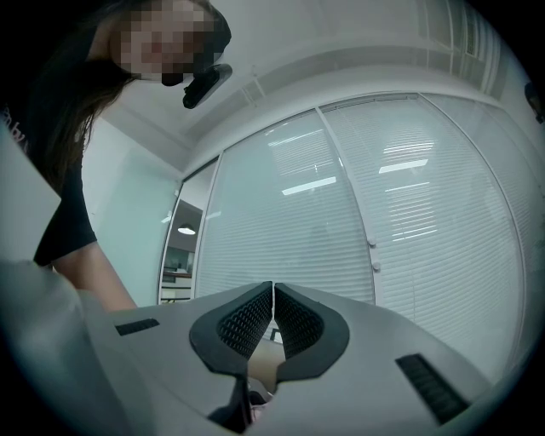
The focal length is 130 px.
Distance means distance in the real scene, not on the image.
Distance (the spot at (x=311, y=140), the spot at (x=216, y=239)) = 96.4 centimeters
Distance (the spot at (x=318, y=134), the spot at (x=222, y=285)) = 119.1 centimeters
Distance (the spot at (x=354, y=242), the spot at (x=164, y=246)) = 190.5 centimeters
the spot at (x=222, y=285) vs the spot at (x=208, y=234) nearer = the spot at (x=222, y=285)
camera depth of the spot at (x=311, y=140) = 80.0 centimeters
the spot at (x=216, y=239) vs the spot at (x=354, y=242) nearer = the spot at (x=354, y=242)
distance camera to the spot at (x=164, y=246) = 131.7 centimeters
